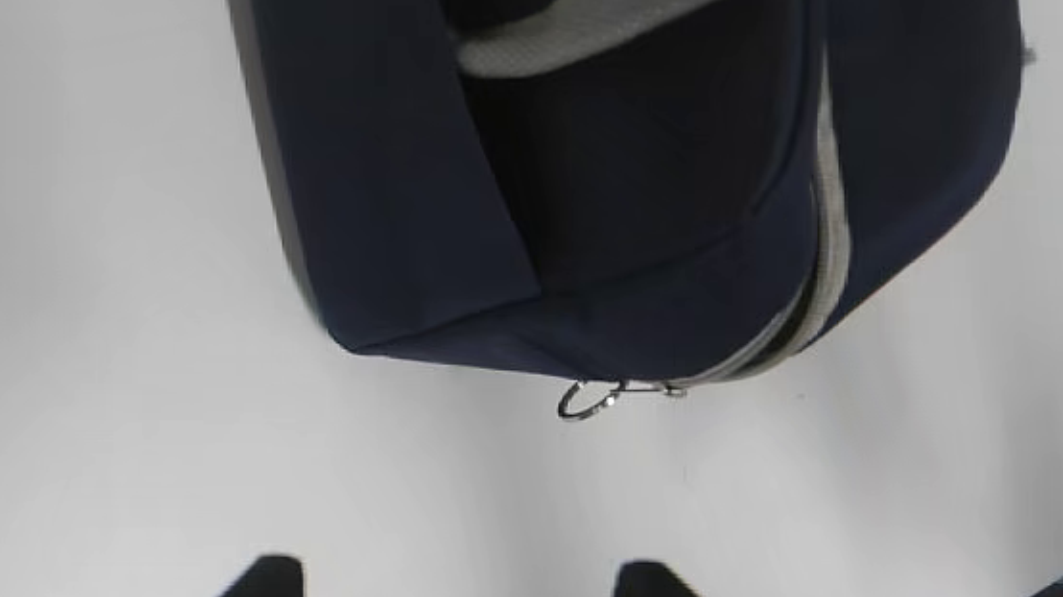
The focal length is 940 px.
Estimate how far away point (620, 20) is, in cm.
19.0
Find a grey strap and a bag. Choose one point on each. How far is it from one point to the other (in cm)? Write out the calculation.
Grey strap: pixel (605, 12), depth ≈ 19.3 cm
Bag: pixel (605, 177), depth ≈ 20.8 cm
Gap in the image plane ≈ 3.0 cm
Depth gap = 20.8 − 19.3 = 1.5 cm
Distance = √(gap in the image plane² + depth gap²) = √(3.0² + 1.5²) = 3.4 cm
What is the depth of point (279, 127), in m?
0.277
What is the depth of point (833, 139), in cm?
22.8
